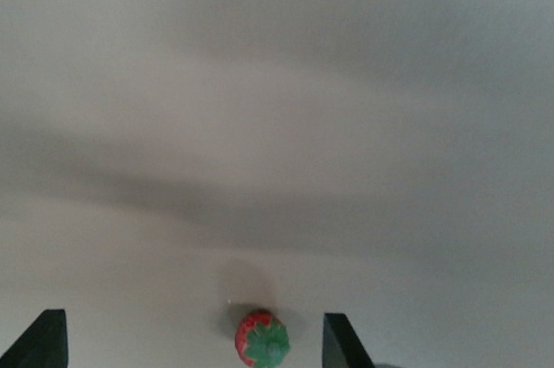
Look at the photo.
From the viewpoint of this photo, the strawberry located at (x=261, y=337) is 249 mm away.
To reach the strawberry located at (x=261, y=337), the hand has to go right.
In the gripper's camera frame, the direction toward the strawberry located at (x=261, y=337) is down.
